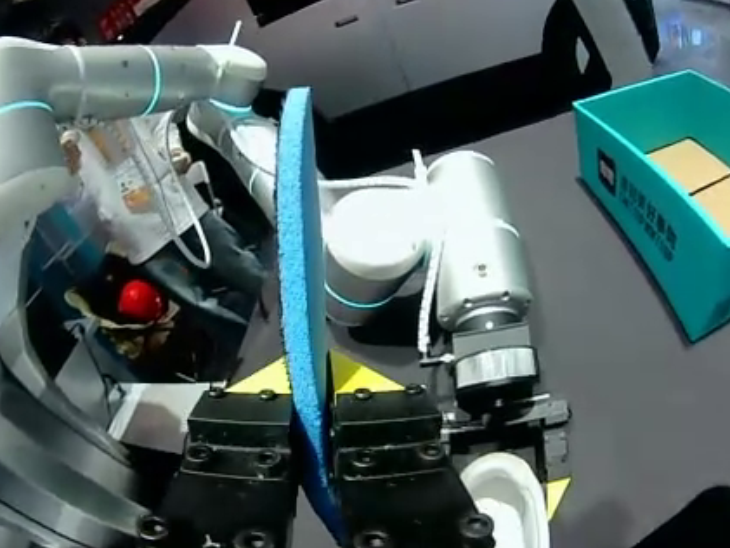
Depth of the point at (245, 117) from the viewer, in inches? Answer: That's 20.1 inches.
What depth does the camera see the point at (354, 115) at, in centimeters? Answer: Depth: 236.8 centimeters.
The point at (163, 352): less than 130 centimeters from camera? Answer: No.
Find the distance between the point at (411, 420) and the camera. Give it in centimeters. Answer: The point at (411, 420) sits about 8.7 centimeters away.
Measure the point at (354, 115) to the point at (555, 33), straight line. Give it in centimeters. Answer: The distance is about 157.1 centimeters.
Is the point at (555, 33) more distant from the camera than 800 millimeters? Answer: Yes.
